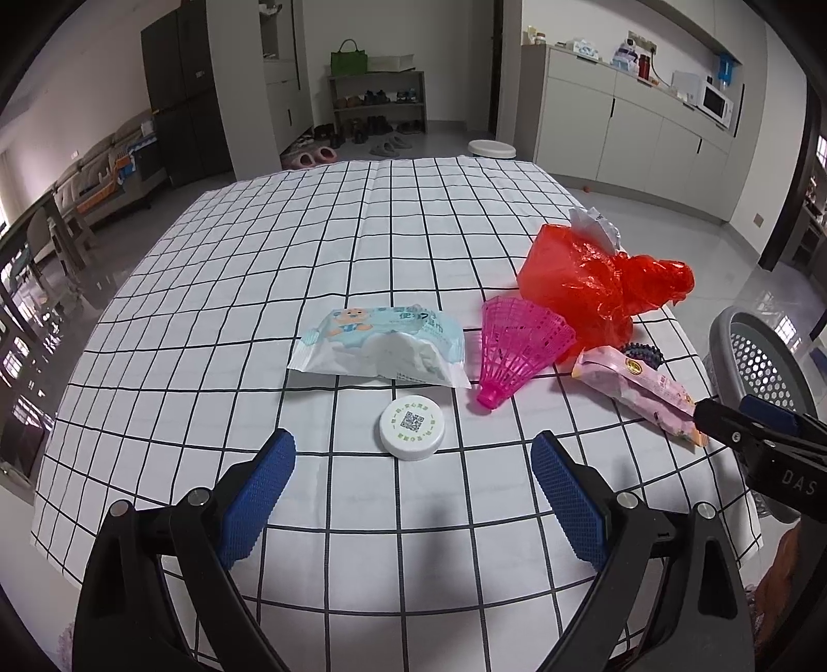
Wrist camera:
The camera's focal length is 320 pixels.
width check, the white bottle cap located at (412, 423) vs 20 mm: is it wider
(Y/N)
Y
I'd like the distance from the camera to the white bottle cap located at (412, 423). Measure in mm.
180
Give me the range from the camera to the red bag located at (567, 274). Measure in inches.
7.0
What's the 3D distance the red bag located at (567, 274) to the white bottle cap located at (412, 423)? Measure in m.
0.132
